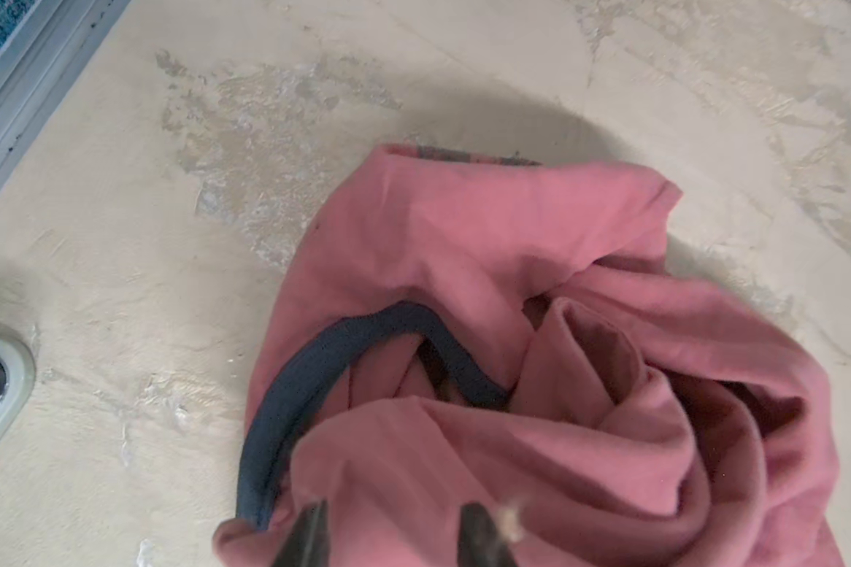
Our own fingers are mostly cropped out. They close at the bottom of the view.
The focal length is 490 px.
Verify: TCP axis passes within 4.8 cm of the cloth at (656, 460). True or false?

false

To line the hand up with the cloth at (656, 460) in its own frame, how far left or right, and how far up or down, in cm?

9 right and 4 down

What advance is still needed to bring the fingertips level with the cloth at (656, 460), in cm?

5

